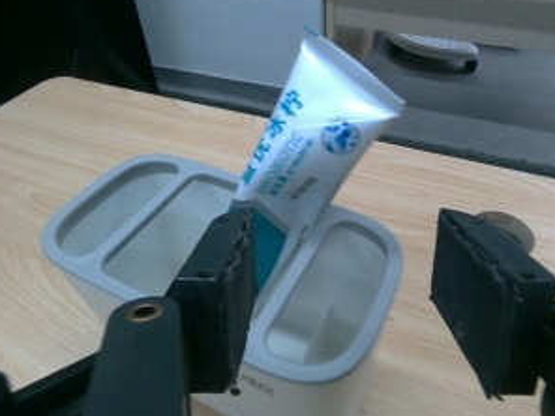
Operator: Which is at less depth: the holder seen at [90, 261] or the tube seen at [317, 141]?
Robot: tube
Operator: From the camera's viewpoint, is the spot at [177, 64] closer in than the spot at [284, 23]? Reply YES or NO.
Robot: NO
Operator: Which lies at a shorter distance from the camera: the spot at [420, 96] or the spot at [285, 268]?
Robot: spot at [285, 268]
Operator: Range to the spot at [394, 87], in feet? Leave out the unit.
Robot: 5.2
Operator: what depth is the spot at [409, 381] at
(Unit: feet) Leave out the unit.
Robot: 0.8
